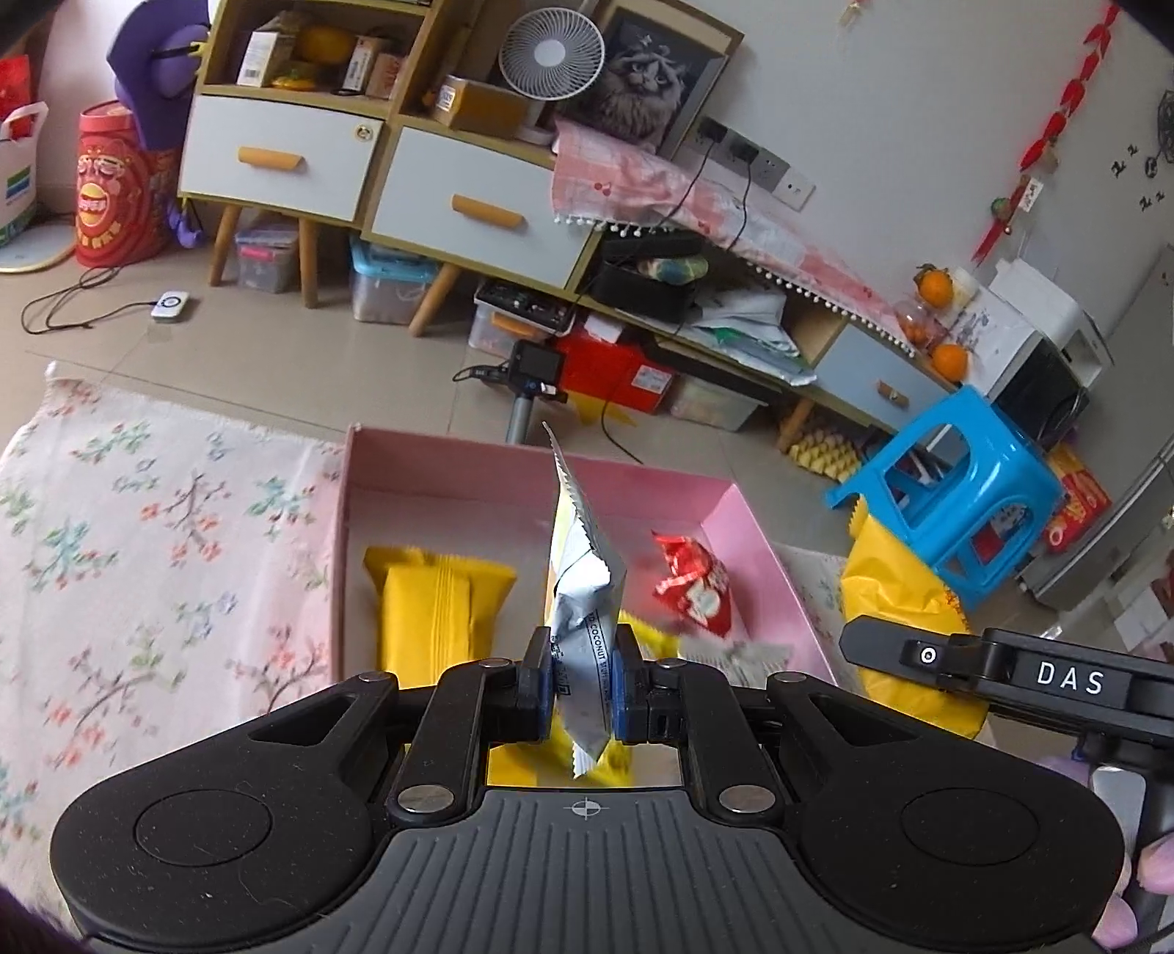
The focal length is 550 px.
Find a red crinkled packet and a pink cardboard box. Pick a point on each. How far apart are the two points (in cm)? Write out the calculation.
Red crinkled packet: at (695, 591), depth: about 29.8 cm
Pink cardboard box: at (446, 494), depth: about 30.4 cm
Difference in the image plane: about 15.0 cm
Depth difference = 30.4 - 29.8 = 0.6 cm
Total distance = sqrt(difference in the image plane^2 + depth difference^2) = sqrt(15.0^2 + 0.6^2) = 15.0 cm
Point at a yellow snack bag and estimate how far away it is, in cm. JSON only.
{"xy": [886, 581], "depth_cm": 18.2}
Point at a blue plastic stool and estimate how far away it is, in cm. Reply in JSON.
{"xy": [1000, 472], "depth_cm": 83.4}
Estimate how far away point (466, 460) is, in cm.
29.3
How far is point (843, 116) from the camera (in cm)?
89.8
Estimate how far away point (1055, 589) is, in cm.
147.0
